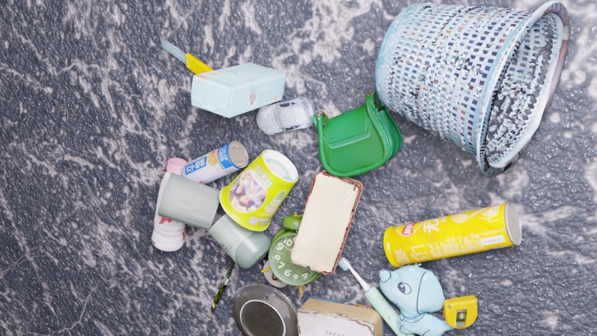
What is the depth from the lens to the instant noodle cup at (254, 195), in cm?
114.3
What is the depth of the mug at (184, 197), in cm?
121.3
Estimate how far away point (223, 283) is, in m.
1.344
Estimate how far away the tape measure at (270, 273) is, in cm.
124.9
